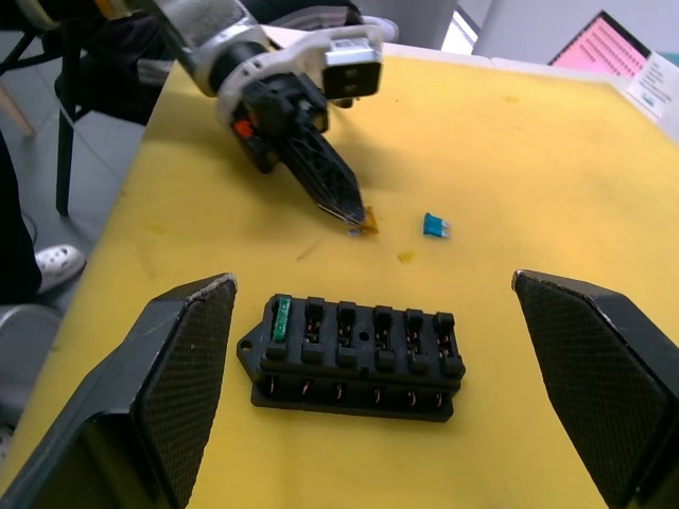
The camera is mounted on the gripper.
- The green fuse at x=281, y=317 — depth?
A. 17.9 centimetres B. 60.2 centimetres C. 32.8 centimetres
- A. 17.9 centimetres
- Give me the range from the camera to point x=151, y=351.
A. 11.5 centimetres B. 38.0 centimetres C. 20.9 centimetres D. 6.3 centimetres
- D. 6.3 centimetres
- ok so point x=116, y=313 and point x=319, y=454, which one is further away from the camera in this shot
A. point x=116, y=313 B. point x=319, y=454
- A. point x=116, y=313
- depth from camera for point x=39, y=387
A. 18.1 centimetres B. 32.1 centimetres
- A. 18.1 centimetres
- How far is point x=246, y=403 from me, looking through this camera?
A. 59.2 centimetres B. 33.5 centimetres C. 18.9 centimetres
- C. 18.9 centimetres
